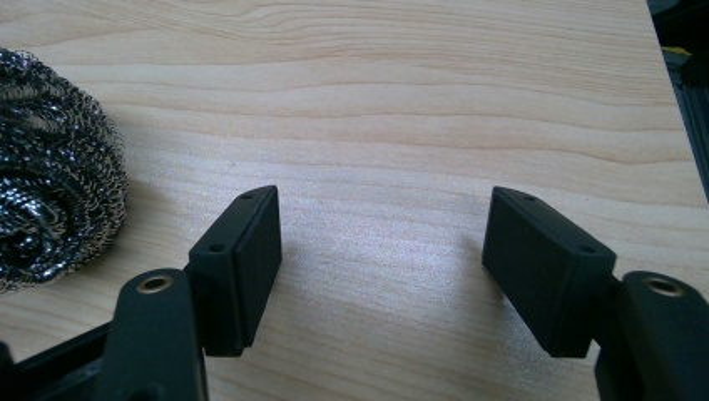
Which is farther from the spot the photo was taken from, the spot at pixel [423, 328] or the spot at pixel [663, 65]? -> the spot at pixel [663, 65]
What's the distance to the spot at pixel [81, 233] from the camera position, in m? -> 0.092 m
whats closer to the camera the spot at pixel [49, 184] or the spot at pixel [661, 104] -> the spot at pixel [49, 184]
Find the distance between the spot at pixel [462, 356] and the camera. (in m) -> 0.098 m
